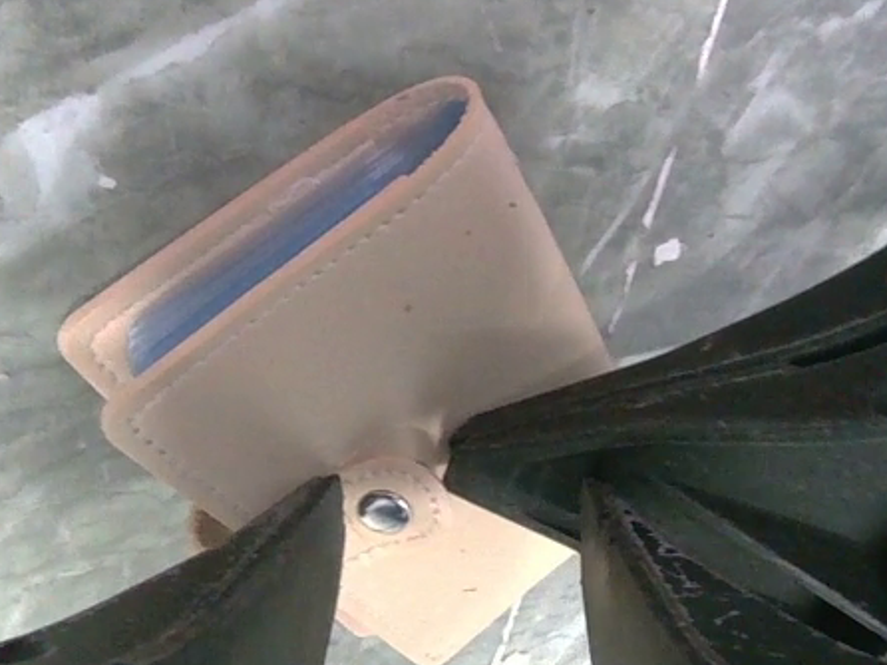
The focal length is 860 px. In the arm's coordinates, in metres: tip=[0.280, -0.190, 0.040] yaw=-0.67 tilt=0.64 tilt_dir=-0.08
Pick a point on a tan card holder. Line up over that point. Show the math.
Tan card holder: pixel (416, 323)
Where the gripper would land: (448, 484)
Gap right in the image ≈ -0.001 m
Gap up in the image ≈ 0.029 m
Image right, in the arm's axes = (cos(yaw), sin(yaw)) = (cos(-0.67), sin(-0.67)) = (0.784, -0.621)
Image up, in the arm's axes = (-sin(yaw), cos(yaw)) = (0.621, 0.784)
Move = gap right × image right + gap up × image up = -0.001 × (0.784, -0.621) + 0.029 × (0.621, 0.784) = (0.017, 0.023) m
Target = tip + move = (0.280, -0.190) + (0.017, 0.023) = (0.297, -0.167) m
Length of the move = √(0.017² + 0.023²) = 0.029 m
Lined up before the move (within 0.02 m)? 0.029 ≥ 0.02, so no
